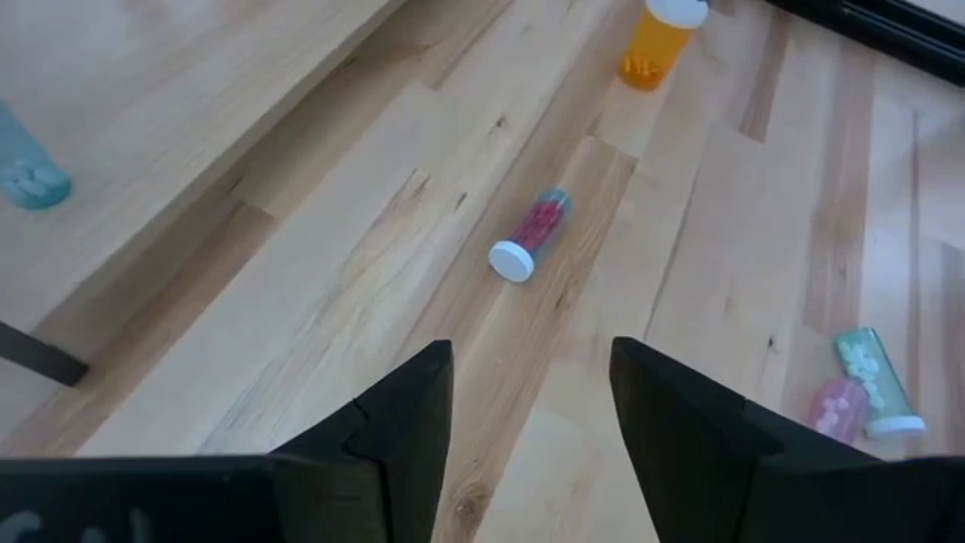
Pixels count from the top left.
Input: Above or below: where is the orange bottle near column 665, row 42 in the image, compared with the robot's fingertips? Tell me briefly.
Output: The orange bottle near column 665, row 42 appears above the robot's fingertips in the image.
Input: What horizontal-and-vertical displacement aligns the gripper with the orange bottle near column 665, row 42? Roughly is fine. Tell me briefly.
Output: Translate 13 cm to the right and 10 cm up.
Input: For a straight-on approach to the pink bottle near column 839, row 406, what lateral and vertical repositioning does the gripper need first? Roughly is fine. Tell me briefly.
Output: Slide 19 cm to the right and 11 cm down.
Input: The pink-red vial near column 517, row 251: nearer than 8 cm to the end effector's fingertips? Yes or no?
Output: no
